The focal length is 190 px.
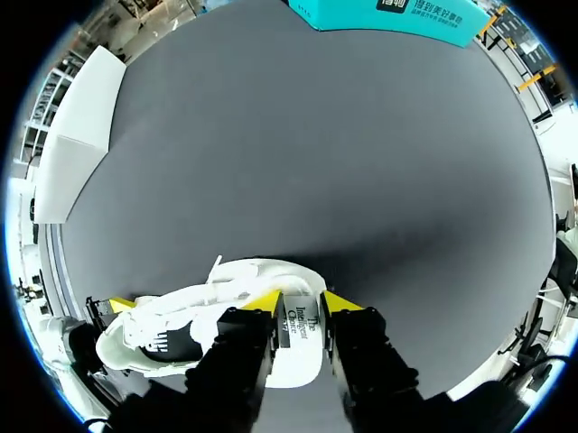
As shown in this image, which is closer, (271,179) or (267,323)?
(267,323)

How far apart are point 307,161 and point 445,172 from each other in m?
0.166

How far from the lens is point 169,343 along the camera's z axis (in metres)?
0.148

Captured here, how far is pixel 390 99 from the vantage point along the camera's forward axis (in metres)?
0.175

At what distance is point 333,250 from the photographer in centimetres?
17.9

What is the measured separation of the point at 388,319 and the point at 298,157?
20.2 cm

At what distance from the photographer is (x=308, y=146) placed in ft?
0.586

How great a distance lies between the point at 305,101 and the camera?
0.178m

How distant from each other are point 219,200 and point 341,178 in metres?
0.126

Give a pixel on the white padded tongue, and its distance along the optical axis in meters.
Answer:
(298, 329), 0.112 meters

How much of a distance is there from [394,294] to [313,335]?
0.114m

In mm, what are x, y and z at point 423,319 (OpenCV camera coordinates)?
(149, 121, 176)

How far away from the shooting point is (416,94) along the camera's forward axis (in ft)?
0.568

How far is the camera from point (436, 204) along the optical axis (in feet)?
0.574

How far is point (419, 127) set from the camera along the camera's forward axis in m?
0.174

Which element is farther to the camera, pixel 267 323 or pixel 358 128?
pixel 358 128

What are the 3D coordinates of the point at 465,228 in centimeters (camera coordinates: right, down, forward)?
(20.6, 0.8, 17.4)

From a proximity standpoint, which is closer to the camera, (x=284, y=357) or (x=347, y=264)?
(x=284, y=357)
